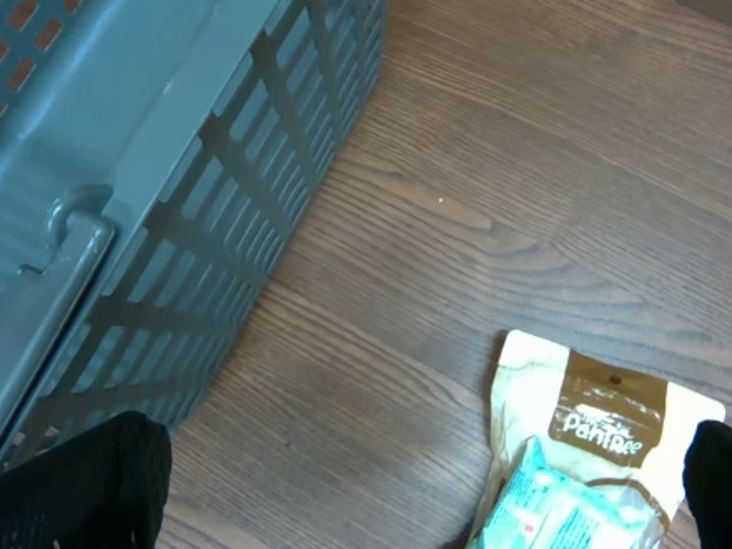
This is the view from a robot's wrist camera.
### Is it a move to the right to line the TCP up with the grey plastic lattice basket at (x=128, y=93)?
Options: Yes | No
No

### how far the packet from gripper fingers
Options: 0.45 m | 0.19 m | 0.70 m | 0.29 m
0.29 m

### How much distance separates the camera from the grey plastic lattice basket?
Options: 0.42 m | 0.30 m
0.42 m

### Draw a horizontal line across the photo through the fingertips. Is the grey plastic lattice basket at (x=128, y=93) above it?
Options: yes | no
yes

